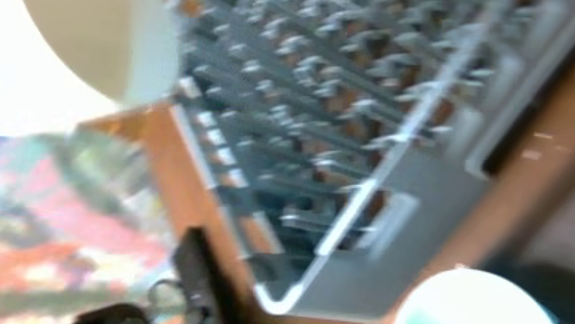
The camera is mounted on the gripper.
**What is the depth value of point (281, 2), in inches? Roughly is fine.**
23 inches

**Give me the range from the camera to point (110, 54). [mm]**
187 millimeters

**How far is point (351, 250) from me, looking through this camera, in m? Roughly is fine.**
0.33 meters

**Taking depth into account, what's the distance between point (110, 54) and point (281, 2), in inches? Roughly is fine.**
17 inches

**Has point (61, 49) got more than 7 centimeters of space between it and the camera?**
yes

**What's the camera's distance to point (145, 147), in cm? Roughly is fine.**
91 centimeters

